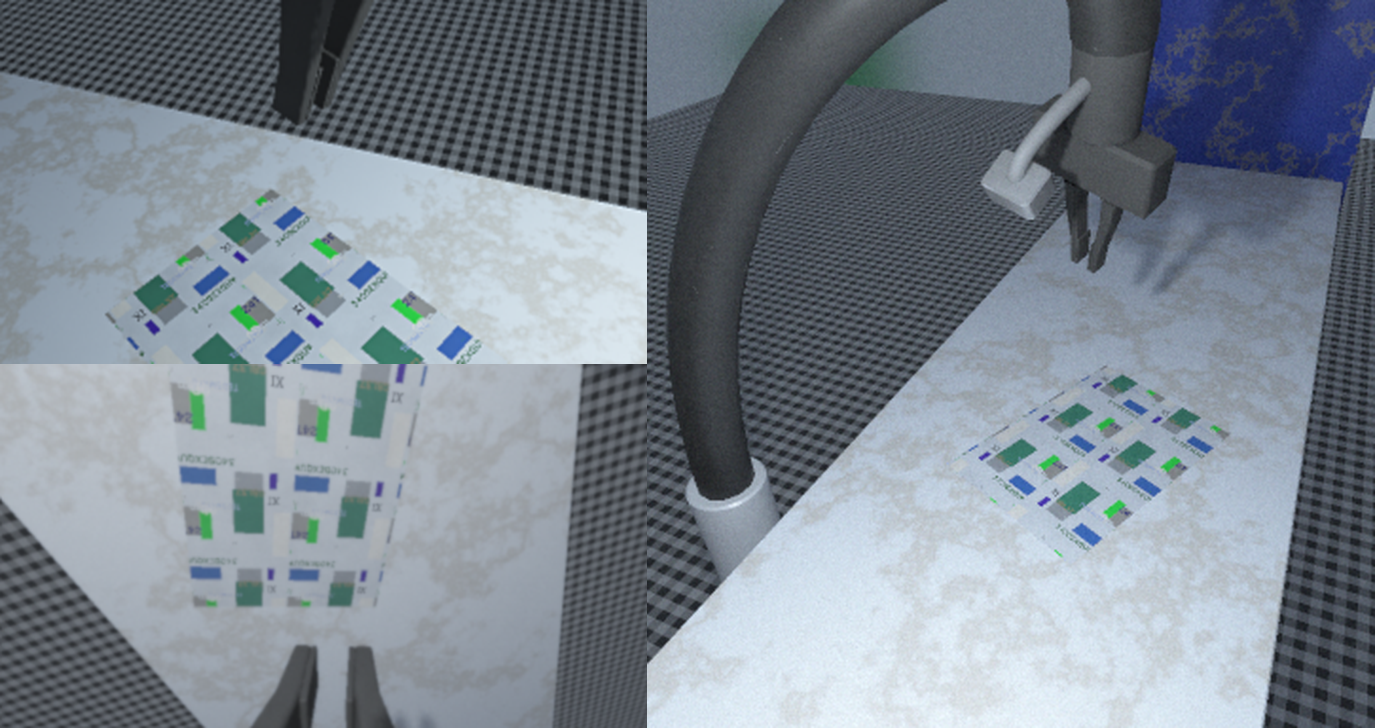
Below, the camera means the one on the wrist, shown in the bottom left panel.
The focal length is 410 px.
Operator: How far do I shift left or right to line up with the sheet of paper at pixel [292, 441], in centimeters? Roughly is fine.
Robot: left: 5 cm
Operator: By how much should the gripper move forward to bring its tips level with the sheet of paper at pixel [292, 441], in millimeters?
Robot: roughly 265 mm
